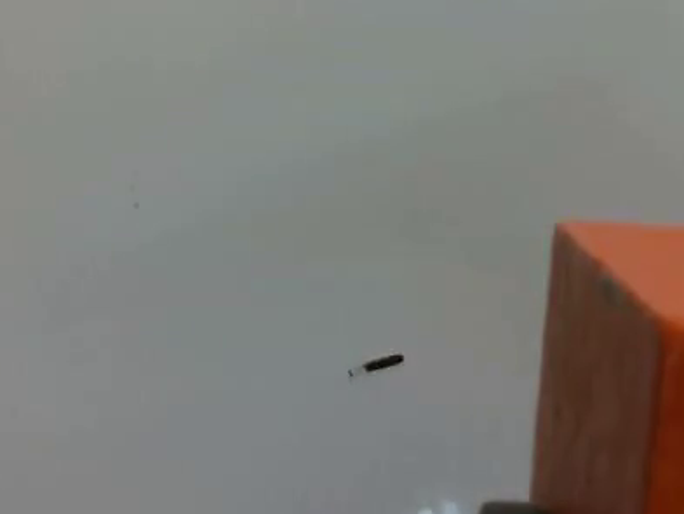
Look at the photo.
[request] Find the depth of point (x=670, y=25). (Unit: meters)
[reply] 0.251m
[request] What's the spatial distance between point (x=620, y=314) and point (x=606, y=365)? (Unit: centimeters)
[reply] 0.6cm
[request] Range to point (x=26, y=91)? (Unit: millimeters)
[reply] 245mm
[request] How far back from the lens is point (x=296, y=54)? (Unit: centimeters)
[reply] 24.8cm
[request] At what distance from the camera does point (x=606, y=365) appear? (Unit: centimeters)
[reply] 9.6cm
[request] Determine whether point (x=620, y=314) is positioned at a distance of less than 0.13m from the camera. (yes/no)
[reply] yes
